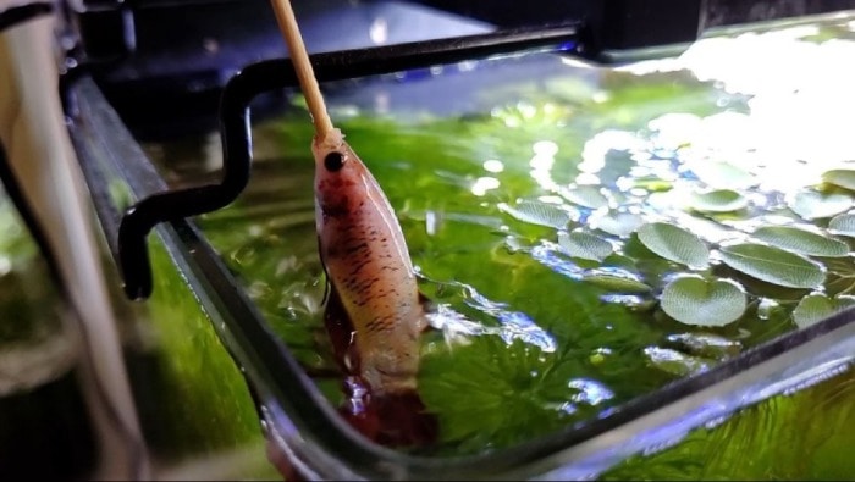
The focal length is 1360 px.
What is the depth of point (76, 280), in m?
0.266
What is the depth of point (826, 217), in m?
0.246
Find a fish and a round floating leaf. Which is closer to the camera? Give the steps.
Fish: at (368, 267), depth ≈ 20.0 cm
Round floating leaf: at (773, 265), depth ≈ 22.8 cm
Depths: 20.0 < 22.8
Answer: fish
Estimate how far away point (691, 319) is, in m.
0.212
